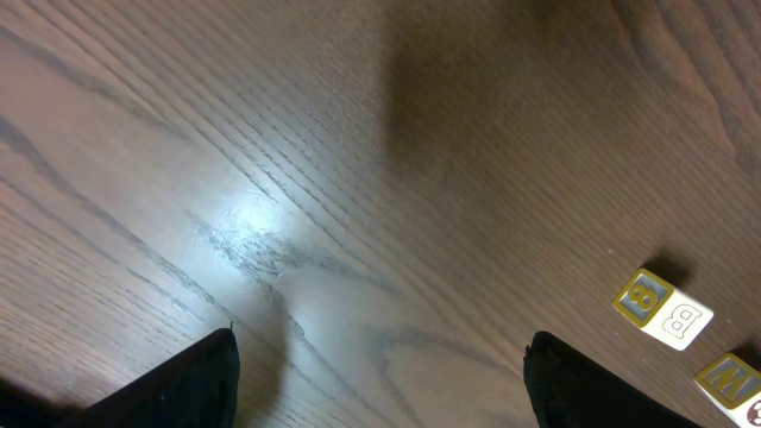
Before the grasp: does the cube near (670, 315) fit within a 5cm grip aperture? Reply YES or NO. YES.
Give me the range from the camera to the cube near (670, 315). Around 20.9cm.
